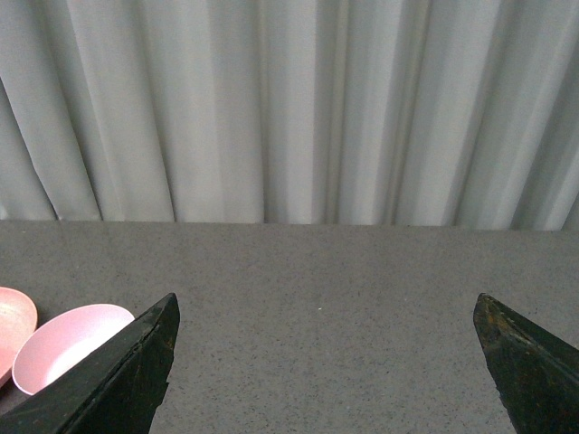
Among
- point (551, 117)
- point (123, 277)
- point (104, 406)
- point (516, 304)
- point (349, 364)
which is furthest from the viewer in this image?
point (551, 117)

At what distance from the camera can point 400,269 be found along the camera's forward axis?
1.897 ft

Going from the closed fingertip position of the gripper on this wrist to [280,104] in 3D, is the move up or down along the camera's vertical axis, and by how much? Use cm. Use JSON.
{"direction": "up", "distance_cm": 22.1}

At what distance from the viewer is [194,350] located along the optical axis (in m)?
0.440

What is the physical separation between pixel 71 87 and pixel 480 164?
2.430 feet

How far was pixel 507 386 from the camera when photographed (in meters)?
0.086

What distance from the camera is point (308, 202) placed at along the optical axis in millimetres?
687

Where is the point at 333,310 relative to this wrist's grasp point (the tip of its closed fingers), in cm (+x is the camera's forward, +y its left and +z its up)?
(39.8, -5.2, -10.1)

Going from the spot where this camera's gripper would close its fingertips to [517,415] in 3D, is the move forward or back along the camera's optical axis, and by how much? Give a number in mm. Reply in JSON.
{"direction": "back", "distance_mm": 18}

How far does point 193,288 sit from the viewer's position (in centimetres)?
53.8

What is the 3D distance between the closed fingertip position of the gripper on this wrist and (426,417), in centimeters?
34.9

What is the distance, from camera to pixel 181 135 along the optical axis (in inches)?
24.68

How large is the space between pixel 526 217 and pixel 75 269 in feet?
2.755

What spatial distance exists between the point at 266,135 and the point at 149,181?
0.230 metres

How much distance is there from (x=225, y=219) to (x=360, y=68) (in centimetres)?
36.7

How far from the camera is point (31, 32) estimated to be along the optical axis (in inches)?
20.81

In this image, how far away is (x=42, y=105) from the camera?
57.6 cm

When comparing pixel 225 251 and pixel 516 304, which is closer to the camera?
pixel 516 304

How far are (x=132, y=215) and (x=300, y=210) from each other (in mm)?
329

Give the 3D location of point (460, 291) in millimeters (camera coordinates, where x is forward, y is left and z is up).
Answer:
(534, -253, -105)

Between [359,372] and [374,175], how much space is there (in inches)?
14.36

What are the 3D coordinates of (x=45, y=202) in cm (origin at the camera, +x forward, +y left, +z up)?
(69.1, 47.3, 3.7)

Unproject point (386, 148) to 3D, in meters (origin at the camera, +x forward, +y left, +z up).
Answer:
(0.637, -0.171, 0.129)

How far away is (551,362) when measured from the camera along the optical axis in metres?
0.073

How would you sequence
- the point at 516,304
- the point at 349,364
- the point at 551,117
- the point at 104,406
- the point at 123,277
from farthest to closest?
the point at 551,117 → the point at 123,277 → the point at 516,304 → the point at 349,364 → the point at 104,406

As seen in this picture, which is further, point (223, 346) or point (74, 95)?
point (74, 95)

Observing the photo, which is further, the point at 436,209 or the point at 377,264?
the point at 436,209
